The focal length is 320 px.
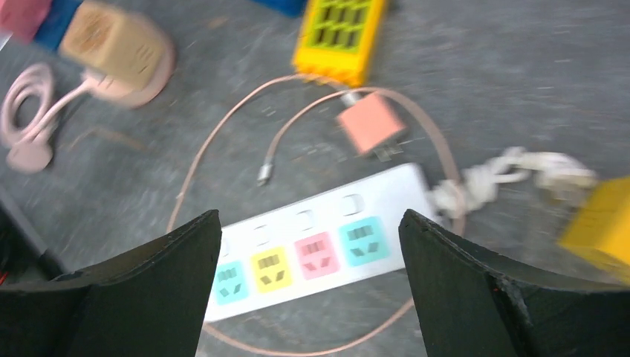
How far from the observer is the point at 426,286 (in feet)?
0.371

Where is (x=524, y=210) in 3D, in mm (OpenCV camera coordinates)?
(175, 25, 263)

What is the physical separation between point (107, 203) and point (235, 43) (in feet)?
0.767

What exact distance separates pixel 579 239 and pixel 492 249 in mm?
59

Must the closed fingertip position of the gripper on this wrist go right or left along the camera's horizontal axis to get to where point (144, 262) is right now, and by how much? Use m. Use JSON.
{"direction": "left", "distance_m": 0.044}

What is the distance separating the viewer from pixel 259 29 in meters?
0.349

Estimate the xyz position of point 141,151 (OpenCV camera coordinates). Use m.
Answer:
(-0.197, -0.032, 0.365)

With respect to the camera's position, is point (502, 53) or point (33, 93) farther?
point (33, 93)

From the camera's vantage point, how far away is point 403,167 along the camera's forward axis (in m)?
0.262

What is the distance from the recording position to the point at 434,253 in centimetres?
10.6

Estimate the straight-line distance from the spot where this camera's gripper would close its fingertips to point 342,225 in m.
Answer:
0.123

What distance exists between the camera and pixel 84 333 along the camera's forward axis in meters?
0.061

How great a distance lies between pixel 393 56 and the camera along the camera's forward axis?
30.8 cm

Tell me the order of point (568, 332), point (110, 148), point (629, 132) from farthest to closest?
point (110, 148) → point (629, 132) → point (568, 332)

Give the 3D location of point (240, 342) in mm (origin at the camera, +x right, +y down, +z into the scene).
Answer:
(-70, 156, 307)

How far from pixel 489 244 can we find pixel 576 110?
133 mm

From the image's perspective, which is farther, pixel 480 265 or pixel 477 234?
pixel 477 234

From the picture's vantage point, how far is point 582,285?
6.2cm

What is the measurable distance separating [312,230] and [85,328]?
217 mm

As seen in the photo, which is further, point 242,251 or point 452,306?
point 242,251

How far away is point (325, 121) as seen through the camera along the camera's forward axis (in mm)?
316

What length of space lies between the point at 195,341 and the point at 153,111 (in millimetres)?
320

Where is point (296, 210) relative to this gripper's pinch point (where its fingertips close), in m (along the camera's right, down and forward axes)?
(-0.013, 0.010, 0.130)

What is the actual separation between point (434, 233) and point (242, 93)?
28.4cm

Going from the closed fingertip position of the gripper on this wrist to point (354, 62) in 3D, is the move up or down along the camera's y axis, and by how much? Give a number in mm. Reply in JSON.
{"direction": "up", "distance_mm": 119}

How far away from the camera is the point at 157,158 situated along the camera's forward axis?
359mm

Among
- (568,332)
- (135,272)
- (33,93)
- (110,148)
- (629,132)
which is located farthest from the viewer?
(33,93)
